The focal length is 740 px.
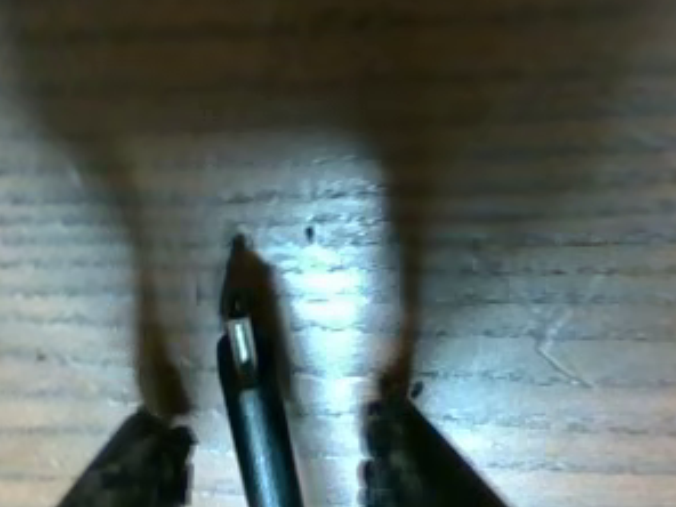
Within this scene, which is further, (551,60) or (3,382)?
(3,382)

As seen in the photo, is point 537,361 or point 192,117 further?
point 537,361

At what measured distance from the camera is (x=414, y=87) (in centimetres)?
6.7

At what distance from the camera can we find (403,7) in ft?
0.203

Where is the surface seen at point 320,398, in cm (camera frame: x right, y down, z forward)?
(-0.2, 1.8, 9.4)

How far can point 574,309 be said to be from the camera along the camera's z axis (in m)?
0.084

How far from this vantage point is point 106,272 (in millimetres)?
81

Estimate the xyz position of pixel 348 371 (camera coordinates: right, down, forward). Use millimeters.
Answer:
(1, 14, 91)

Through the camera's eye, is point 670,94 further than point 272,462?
No

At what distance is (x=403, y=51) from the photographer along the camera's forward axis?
0.065 meters

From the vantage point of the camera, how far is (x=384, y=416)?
92mm

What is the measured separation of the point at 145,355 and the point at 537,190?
0.161ft

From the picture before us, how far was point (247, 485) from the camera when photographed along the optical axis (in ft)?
0.301

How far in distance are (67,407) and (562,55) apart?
0.073 metres

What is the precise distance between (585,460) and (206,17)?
0.075 meters

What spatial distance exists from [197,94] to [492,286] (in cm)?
3.8

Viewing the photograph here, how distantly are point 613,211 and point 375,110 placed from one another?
0.026 m

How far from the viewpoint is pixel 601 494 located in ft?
0.351

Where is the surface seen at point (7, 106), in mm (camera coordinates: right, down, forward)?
(-32, -14, 67)

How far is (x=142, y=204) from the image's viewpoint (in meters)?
0.075

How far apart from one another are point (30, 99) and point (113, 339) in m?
0.033
